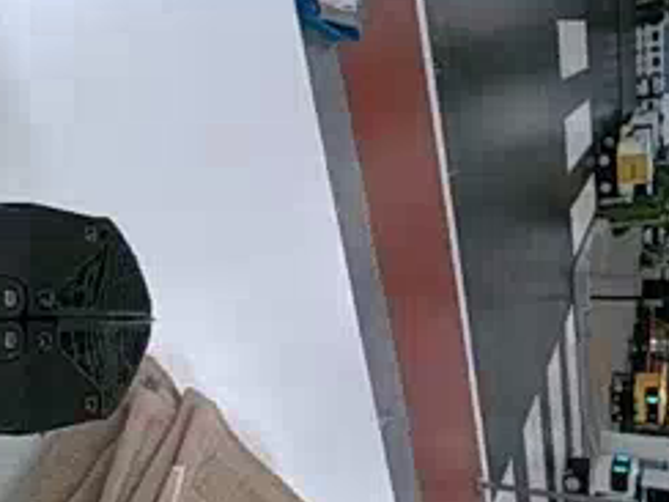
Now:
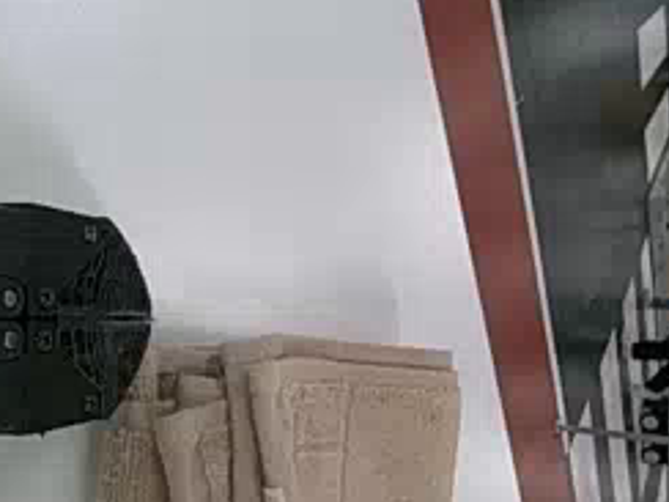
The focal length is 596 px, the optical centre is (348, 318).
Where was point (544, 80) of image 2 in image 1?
[478, 157]
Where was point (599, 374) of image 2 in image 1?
[522, 435]
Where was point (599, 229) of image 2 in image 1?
[525, 297]
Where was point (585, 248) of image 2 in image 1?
[512, 314]
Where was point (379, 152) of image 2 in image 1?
[275, 221]
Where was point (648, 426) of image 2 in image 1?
[570, 487]
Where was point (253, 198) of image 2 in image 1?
[168, 250]
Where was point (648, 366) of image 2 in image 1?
[571, 427]
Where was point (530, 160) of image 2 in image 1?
[461, 229]
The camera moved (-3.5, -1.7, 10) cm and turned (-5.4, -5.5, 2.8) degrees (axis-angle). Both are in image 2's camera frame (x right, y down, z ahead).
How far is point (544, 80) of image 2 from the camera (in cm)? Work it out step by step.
Same point in image 1: (478, 157)
Lens distortion: small
With the camera's turn undone = (478, 157) rotated by (5.4, 5.5, -2.8) degrees = (535, 82)
Shift in x = 535 − 544 = -9 px, too small to triangulate
Estimated depth ≈ 325.8 cm
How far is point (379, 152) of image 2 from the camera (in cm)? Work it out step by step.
Same point in image 1: (275, 221)
Lens distortion: small
With the camera's turn undone = (275, 221) rotated by (5.4, 5.5, -2.8) degrees = (326, 166)
Shift in x = 326 − 379 = -53 px
Pixels from centre = 326 − 348 = -22 px
Depth = (focal length × move right − pixels from centre × move ahead) ÷ shift = (596 × (-3.5) − (-22) × 10) ÷ (-53) = (-2086 − (-220)) ÷ (-53) = -1866 ÷ (-53) = 35.2 cm
